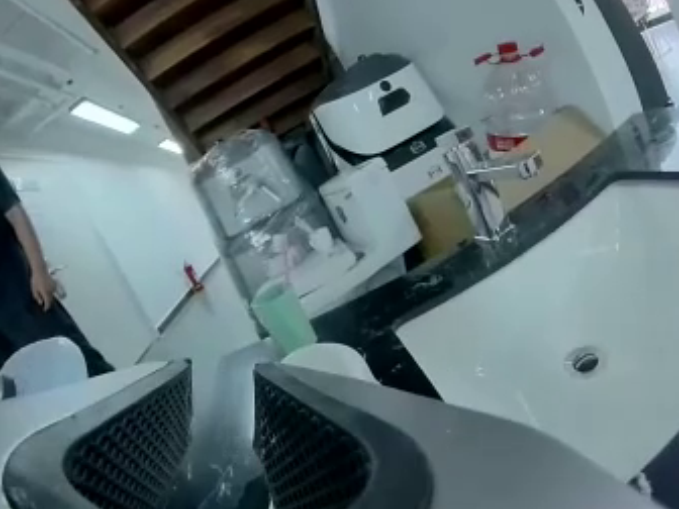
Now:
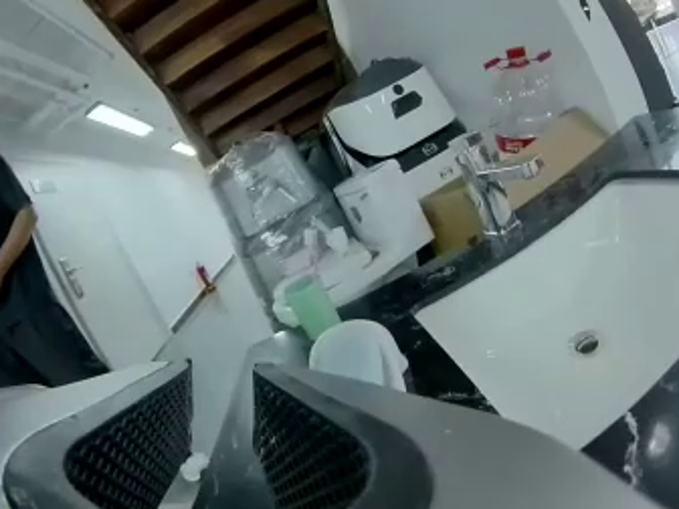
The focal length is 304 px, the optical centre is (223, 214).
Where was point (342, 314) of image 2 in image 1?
[318, 328]
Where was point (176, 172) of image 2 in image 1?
[162, 170]
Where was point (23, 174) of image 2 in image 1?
[9, 174]
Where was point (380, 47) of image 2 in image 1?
[368, 43]
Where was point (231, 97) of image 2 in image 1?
[216, 94]
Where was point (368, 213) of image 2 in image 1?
[354, 213]
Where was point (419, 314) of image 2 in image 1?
[400, 330]
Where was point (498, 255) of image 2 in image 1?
[489, 263]
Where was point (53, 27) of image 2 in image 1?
[35, 21]
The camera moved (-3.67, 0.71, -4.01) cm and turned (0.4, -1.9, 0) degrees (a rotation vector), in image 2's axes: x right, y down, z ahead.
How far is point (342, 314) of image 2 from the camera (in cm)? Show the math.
Same point in image 1: (318, 328)
Lens distortion: too large to triangulate
Depth ≈ 47.0 cm
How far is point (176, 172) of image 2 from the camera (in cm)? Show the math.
Same point in image 1: (162, 170)
Lens distortion: small
With the camera's turn undone = (162, 170) rotated by (-0.4, 1.9, 0) degrees = (172, 172)
Parallax in x = 172 - 176 = -4 px, too small to triangulate
Depth ≈ 524.1 cm
